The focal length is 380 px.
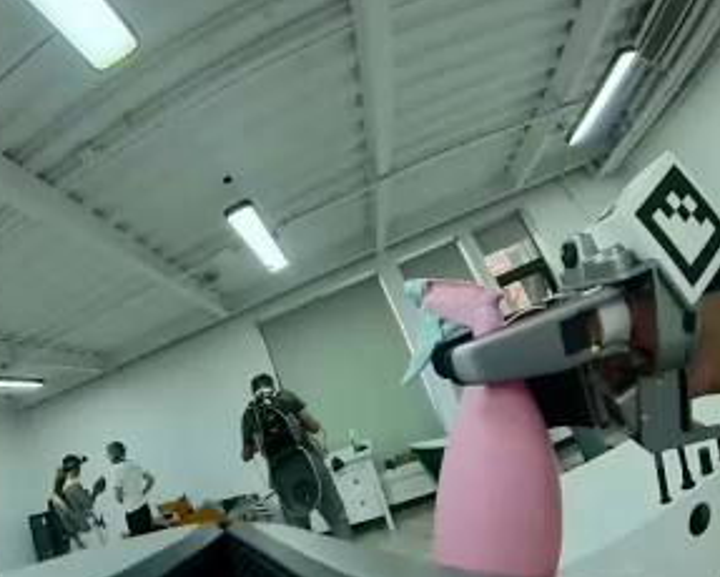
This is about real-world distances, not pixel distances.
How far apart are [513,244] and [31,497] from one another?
24.057ft

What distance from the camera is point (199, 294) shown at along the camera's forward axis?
3501 millimetres

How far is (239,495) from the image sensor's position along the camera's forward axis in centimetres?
391.7

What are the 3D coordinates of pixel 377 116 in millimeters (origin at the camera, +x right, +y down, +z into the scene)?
(147, -1050, 2371)

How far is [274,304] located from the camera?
4.56 metres

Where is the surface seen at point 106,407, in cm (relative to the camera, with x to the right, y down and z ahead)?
(-322.5, 154.4, 400.1)

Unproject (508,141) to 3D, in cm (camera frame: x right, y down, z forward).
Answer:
(153.0, -146.0, 395.3)

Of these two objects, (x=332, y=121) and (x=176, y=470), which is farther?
(x=176, y=470)

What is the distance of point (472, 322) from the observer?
25.2cm

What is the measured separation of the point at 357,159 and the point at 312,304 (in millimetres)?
2100

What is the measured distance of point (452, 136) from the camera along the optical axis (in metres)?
3.42

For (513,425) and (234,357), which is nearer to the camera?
(513,425)

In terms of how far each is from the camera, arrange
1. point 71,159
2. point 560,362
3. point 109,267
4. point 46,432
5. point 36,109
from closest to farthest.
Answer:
point 560,362 → point 36,109 → point 71,159 → point 109,267 → point 46,432

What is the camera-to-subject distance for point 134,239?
2477mm

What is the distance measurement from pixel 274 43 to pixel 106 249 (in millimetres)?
1618

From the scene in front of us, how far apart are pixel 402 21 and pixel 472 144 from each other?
1.47 metres

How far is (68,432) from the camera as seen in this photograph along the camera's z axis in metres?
3.83

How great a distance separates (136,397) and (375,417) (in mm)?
3012

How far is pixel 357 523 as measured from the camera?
3455 mm

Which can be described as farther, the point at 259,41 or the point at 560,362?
the point at 259,41

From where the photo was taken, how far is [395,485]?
153.95 inches

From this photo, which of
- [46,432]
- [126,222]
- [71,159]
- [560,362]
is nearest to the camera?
[560,362]

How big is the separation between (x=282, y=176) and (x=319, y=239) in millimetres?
1367
